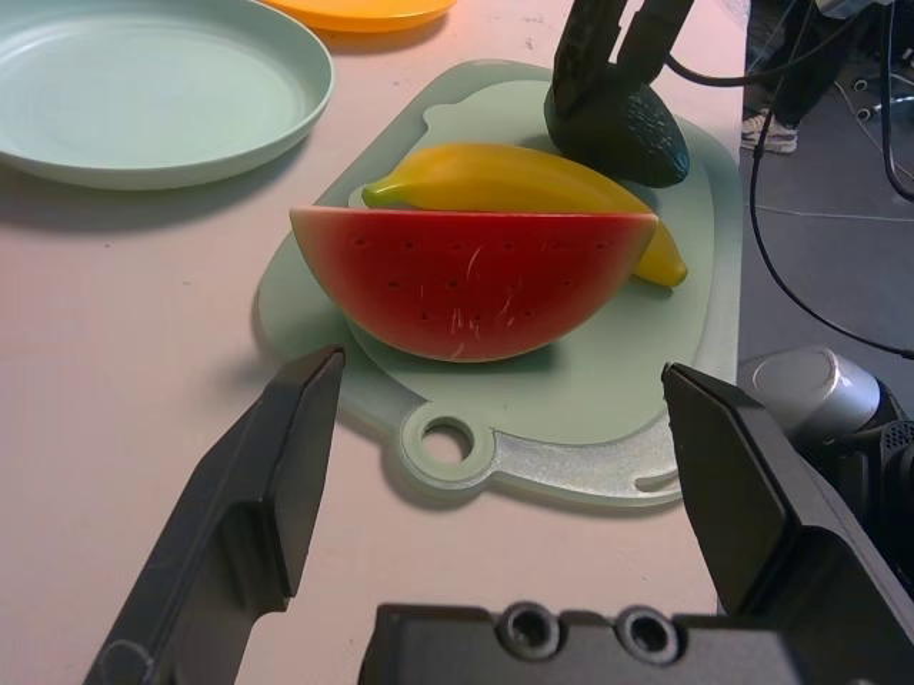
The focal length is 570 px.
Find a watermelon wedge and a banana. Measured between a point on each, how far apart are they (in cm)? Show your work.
Watermelon wedge: pixel (479, 280), depth ~ 20.5 cm
Banana: pixel (529, 184), depth ~ 28.8 cm
Gap in the image plane ~ 6.6 cm
Depth gap = 28.8 - 20.5 = 8.3 cm
Straight-line distance = sqrt(gap in the image plane**2 + depth gap**2) = sqrt(6.6**2 + 8.3**2) = 10.6 cm
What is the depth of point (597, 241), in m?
0.207
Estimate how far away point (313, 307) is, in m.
0.247
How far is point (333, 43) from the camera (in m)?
0.405
